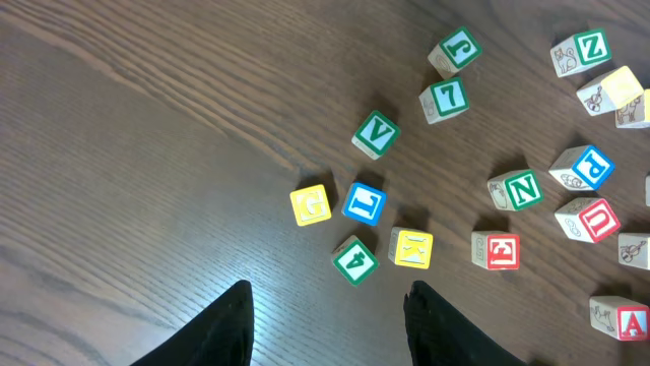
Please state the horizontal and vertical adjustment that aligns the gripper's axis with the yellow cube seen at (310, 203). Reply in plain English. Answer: The sideways and vertical offset from the gripper's axis to the yellow cube seen at (310, 203) is 1.4 centimeters to the left and 6.8 centimeters down.
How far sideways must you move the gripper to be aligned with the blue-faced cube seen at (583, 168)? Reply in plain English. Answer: It comes to 22.8 centimeters to the right.
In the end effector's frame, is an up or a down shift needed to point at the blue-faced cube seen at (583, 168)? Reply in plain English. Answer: In gripper coordinates, pointing straight at the blue-faced cube seen at (583, 168) requires the gripper to move down.
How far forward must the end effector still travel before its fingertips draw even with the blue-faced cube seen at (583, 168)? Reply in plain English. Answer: Something like 19.7 centimeters.
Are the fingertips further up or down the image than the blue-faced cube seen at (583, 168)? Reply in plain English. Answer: In the image, the fingertips appear further down.
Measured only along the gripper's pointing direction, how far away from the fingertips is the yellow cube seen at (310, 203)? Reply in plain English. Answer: 17.6 centimeters.
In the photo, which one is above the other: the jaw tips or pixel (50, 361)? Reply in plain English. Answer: In the photo, the jaw tips are above pixel (50, 361).
